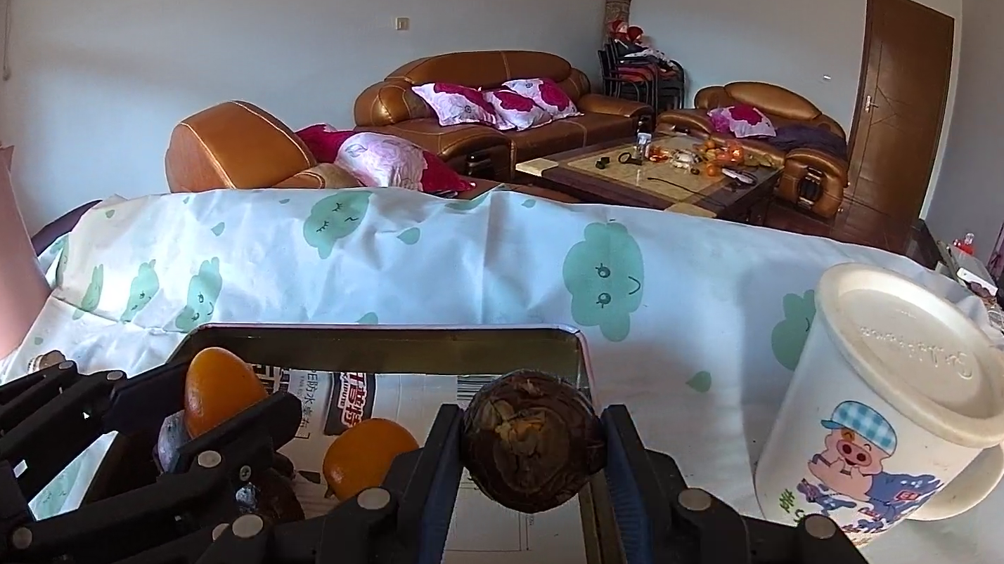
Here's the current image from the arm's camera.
Input: Find the true width of the dark brown round fruit at (533, 444).
Output: 36 mm
Input: Tell me the distance between the lidded white cartoon mug at (891, 405) and the dark brown round fruit at (533, 444).
Output: 100 mm
Input: Who's farther from the camera here, the lidded white cartoon mug at (891, 405) or the cloud-print cloth at (455, 258)?
Output: the cloud-print cloth
